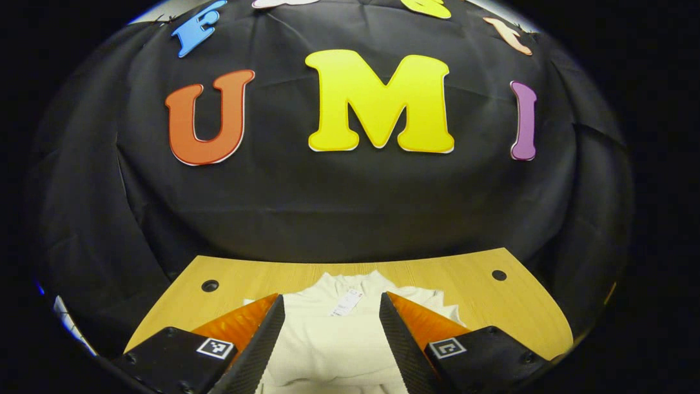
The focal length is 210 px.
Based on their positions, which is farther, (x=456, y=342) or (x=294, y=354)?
(x=294, y=354)

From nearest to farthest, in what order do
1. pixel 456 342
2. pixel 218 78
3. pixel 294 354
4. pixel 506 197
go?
pixel 456 342 → pixel 294 354 → pixel 218 78 → pixel 506 197

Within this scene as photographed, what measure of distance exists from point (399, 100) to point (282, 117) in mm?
307

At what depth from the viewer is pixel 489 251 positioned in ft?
1.952

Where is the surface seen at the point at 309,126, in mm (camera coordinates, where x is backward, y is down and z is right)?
(-495, -207, -100)

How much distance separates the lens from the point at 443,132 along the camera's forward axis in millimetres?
497

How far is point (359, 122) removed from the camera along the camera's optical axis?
48.7 centimetres

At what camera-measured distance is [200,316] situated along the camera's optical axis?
302 mm

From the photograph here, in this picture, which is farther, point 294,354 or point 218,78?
point 218,78

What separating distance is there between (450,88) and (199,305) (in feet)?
3.068

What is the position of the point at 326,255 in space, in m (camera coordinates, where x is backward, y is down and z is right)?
(-0.600, 0.200, -0.071)

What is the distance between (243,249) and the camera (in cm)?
58.4

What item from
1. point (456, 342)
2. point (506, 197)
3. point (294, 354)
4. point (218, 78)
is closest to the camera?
point (456, 342)

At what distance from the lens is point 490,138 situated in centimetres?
50.0

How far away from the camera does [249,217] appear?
55.6cm

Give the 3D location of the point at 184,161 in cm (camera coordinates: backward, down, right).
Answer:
(-48.1, -14.1, -50.7)

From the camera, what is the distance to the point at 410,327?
0.090 m

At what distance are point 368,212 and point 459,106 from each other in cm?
44.2

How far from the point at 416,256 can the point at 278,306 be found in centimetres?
58.0

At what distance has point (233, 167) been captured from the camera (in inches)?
20.11

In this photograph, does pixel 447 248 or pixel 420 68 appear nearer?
pixel 420 68

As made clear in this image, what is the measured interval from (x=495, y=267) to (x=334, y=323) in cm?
52.2

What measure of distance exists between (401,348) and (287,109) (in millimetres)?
567
